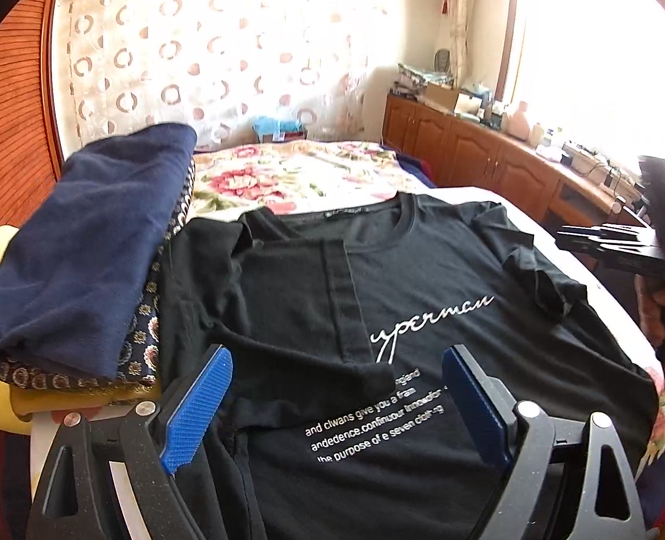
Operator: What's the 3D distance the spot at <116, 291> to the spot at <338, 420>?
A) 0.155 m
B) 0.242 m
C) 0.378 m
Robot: A
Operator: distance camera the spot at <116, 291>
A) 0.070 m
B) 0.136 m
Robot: B
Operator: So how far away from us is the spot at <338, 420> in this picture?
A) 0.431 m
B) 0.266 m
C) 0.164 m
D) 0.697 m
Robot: C
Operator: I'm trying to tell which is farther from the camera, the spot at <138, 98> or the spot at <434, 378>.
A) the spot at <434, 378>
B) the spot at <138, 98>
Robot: B
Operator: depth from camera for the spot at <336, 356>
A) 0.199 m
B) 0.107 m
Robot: A
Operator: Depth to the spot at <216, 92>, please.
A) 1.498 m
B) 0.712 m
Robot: A
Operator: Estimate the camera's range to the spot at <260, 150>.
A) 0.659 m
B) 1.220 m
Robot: B
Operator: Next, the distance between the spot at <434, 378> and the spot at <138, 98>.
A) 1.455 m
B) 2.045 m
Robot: B
